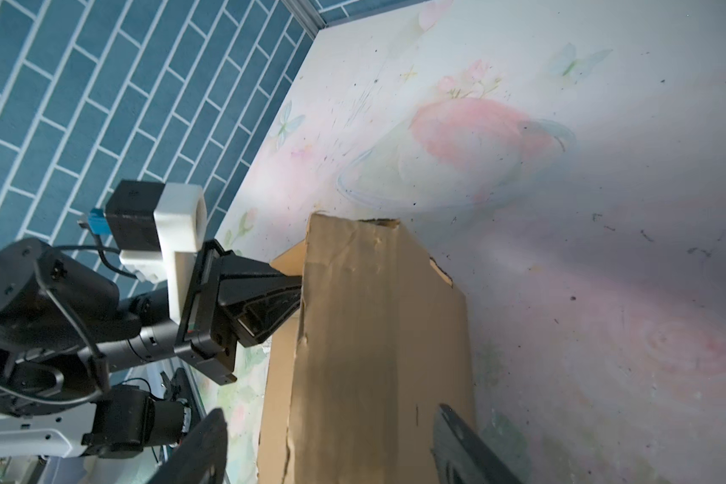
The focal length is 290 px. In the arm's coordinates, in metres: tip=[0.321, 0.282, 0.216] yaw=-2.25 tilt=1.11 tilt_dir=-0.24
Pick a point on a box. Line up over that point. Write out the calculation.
Box: pixel (370, 355)
Going straight down, the gripper lands at: (369, 421)
Error right in the picture ≈ 0.002 m
Error up in the picture ≈ 0.022 m
Picture right, in the arm's axes = (cos(yaw), sin(yaw)) = (cos(-2.25), sin(-2.25)) = (-0.628, -0.778)
Picture up, in the arm's axes = (-sin(yaw), cos(yaw)) = (0.778, -0.628)
Move = error right * picture right + error up * picture up = 0.002 * (-0.628, -0.778) + 0.022 * (0.778, -0.628) = (0.016, -0.015) m
New position = tip + move = (0.321, 0.282) + (0.016, -0.015) = (0.337, 0.267) m
Length of the move = sqrt(0.016^2 + (-0.015)^2) = 0.022 m
Lined up before the move (within 0.02 m)? 0.022 >= 0.02, so no
